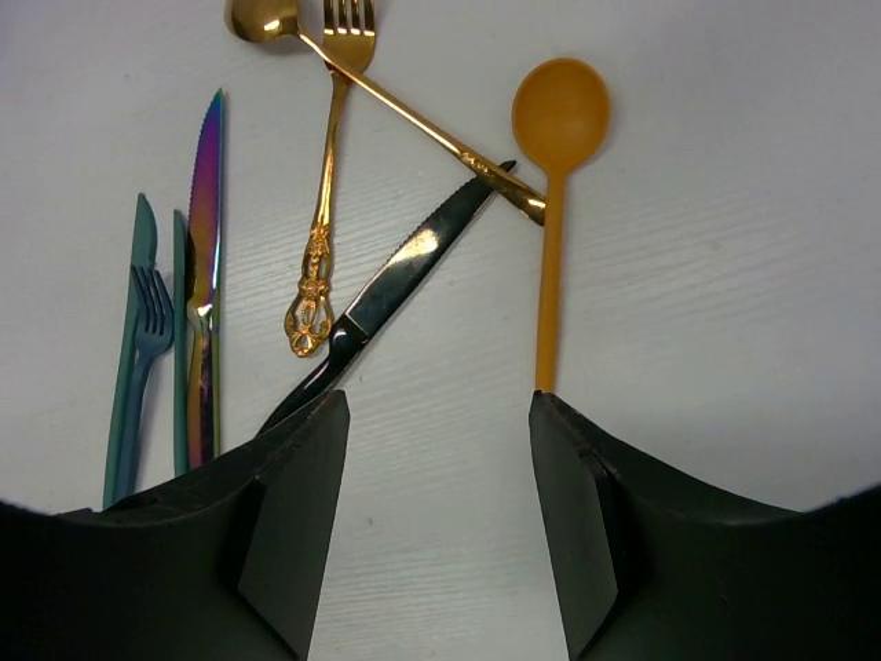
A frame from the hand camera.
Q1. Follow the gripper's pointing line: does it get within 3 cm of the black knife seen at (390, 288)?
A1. nope

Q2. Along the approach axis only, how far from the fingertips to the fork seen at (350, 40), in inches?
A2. about 7.6 in

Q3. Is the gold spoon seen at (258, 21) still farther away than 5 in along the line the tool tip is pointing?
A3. yep

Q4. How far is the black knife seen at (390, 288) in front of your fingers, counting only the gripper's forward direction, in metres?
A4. about 0.099 m

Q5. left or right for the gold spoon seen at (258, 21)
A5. left

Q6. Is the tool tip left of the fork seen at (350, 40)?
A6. nope

